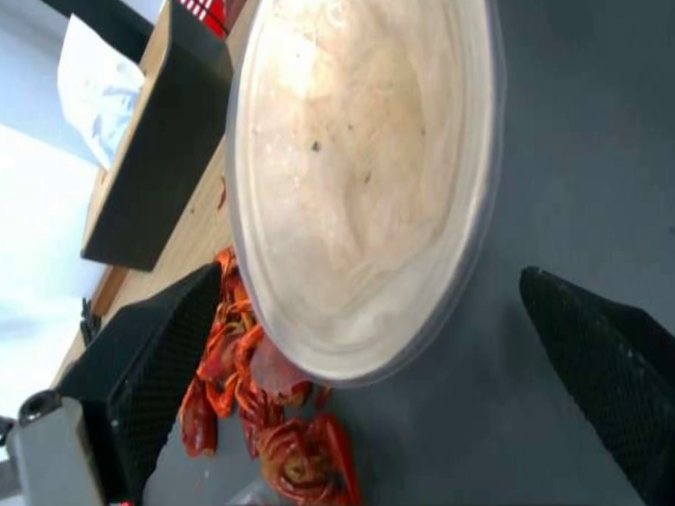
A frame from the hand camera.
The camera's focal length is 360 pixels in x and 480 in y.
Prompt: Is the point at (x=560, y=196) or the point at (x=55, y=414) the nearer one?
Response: point at (x=55, y=414)

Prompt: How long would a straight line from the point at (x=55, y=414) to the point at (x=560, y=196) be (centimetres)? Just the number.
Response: 17.7

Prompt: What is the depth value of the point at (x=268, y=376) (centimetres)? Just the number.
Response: 22.7

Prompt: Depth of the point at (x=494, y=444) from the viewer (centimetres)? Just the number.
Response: 15.2

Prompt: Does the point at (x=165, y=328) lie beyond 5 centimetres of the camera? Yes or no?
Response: yes

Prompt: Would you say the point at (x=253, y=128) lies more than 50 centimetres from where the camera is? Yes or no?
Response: no

